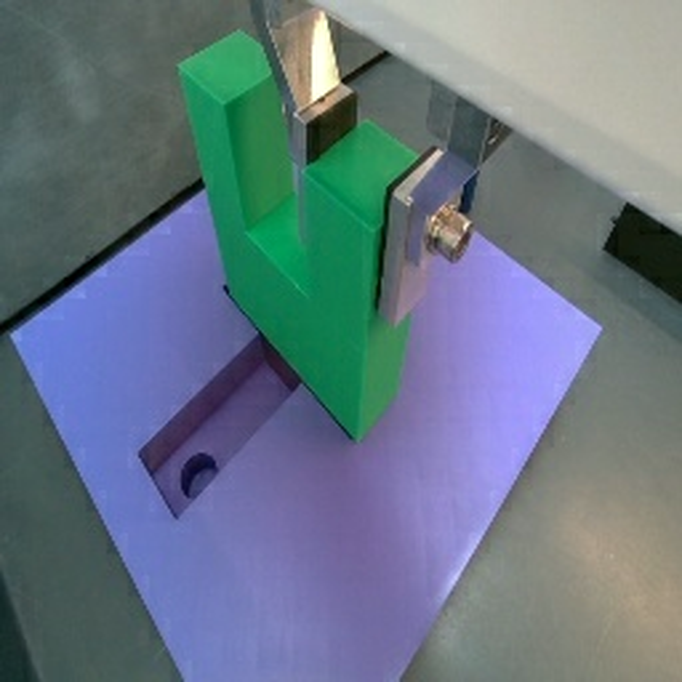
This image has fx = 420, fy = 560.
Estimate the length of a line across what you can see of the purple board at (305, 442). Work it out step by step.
True size ≈ 23.9 cm
Edges: (61, 301), (478, 542)
Apparent size = √((478 − 61)² + (542 − 301)²) = 482 px
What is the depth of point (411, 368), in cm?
21.4
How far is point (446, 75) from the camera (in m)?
0.07
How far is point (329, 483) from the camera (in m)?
0.19
